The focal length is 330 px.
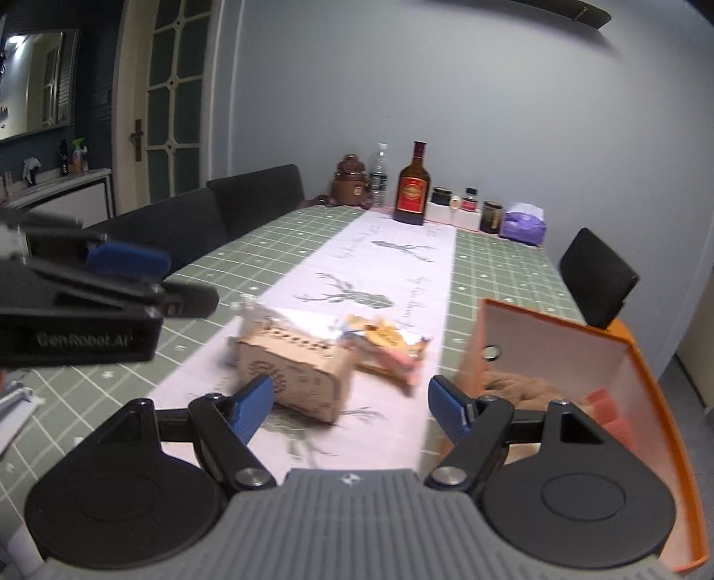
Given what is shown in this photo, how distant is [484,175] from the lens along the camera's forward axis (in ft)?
3.311

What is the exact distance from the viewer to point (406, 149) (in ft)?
3.455

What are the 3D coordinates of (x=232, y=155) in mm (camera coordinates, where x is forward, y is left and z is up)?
(1260, 504, 611)

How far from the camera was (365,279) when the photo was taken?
62.9cm

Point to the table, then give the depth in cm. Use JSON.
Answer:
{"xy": [504, 272], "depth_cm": 74.6}

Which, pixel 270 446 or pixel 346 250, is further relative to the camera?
pixel 346 250

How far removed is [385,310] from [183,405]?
33.8 cm

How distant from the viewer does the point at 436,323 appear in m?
0.520

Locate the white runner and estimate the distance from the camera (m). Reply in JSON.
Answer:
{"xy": [393, 267], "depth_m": 0.694}

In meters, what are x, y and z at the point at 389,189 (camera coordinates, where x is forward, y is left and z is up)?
(1.134, -0.134, 0.389)

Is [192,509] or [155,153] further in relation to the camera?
[155,153]

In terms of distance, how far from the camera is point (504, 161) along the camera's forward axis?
966 millimetres

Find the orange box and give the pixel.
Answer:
[643,357]

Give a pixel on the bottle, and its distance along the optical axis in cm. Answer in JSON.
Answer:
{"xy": [412, 188], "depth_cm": 94.6}

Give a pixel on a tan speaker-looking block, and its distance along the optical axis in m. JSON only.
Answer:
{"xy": [299, 374], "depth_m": 0.306}

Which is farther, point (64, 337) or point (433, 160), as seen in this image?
point (433, 160)

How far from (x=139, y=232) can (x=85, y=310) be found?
56.3cm

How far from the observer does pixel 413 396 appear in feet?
1.231

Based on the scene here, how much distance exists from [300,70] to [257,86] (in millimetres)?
196

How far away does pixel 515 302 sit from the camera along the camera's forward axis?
2.009ft

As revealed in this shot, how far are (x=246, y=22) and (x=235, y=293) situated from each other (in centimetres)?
123.3

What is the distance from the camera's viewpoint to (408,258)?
0.742 metres
